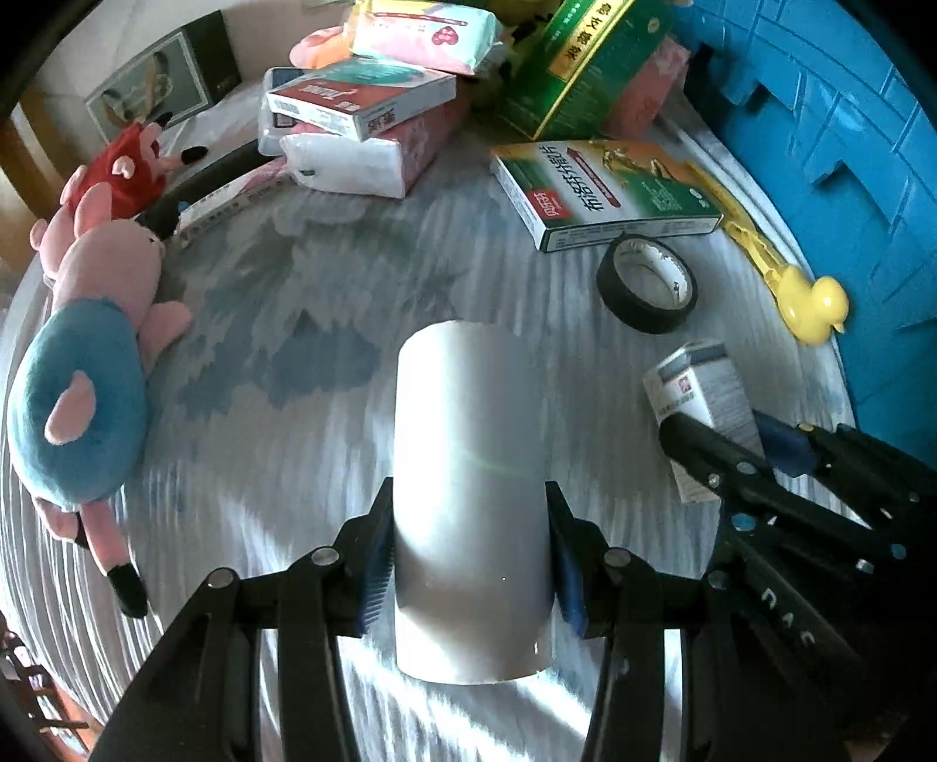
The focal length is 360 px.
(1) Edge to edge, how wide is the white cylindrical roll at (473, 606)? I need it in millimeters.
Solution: About 41 mm.
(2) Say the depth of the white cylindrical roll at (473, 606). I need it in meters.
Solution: 0.073 m, roughly.
